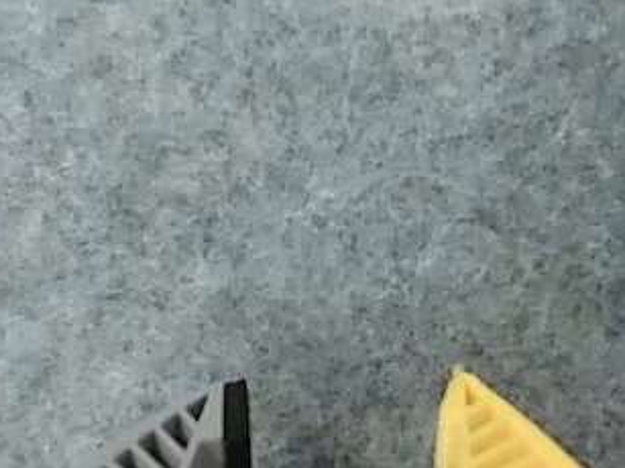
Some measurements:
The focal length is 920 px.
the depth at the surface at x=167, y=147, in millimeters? 140 mm
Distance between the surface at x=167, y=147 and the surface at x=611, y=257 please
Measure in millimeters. 67 mm
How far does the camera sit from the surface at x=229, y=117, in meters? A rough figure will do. 0.14 m
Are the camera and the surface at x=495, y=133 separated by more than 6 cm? yes
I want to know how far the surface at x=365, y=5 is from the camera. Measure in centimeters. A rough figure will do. 14 cm
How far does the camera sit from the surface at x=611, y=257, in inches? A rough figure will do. 5 in
